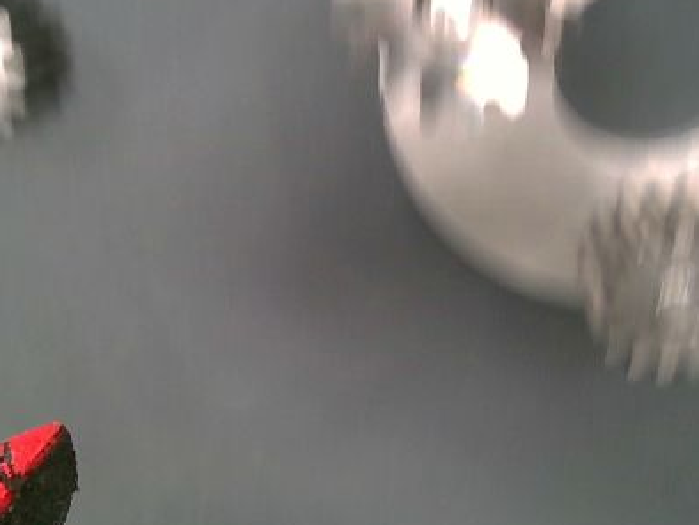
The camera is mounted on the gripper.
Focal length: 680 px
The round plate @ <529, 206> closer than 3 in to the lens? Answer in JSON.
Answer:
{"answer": false}
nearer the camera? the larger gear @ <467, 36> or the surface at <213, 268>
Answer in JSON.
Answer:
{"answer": "larger gear @ <467, 36>"}
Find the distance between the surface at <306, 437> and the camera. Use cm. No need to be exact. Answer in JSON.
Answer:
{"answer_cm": 24}
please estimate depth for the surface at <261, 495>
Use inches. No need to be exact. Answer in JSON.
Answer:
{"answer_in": 10}
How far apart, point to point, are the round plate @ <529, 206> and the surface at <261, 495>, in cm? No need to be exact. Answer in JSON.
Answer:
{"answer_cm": 15}
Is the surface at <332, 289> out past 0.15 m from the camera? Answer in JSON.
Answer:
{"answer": true}
